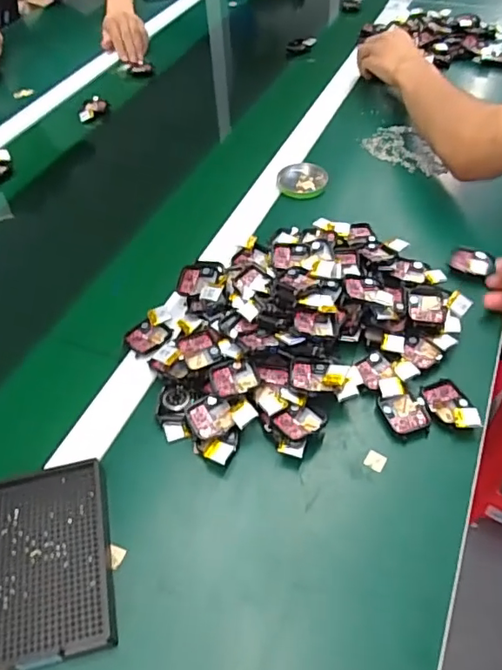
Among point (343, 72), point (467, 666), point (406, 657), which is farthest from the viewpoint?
point (467, 666)

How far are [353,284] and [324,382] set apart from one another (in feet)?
0.384

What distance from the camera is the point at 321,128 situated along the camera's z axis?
813mm

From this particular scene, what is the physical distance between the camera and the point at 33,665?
1.157 feet

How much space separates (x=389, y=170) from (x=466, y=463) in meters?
0.434

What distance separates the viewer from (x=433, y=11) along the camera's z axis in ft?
3.357

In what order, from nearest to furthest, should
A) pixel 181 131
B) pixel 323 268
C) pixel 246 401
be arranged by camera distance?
pixel 246 401, pixel 323 268, pixel 181 131

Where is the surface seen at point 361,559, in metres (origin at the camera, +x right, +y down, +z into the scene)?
(0.084, 0.172, 0.405)

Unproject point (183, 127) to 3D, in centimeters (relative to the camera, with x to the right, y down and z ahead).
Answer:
(-19.1, -58.3, 149.0)

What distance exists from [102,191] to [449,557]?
1.195m

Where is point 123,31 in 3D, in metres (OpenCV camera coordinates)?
(-0.242, -0.574, 1.004)

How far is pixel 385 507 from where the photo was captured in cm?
42.8

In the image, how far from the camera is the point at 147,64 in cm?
97.8

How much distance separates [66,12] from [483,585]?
159.6cm

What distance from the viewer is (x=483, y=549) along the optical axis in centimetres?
109.7

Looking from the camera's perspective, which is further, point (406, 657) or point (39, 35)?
point (39, 35)

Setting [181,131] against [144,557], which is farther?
[181,131]

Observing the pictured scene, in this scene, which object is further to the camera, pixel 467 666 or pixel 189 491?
pixel 467 666

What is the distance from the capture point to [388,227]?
64.9cm

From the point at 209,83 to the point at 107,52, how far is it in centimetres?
49.5

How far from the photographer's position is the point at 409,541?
0.411 meters

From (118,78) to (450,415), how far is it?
83.7cm

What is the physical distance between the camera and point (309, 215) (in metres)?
0.671
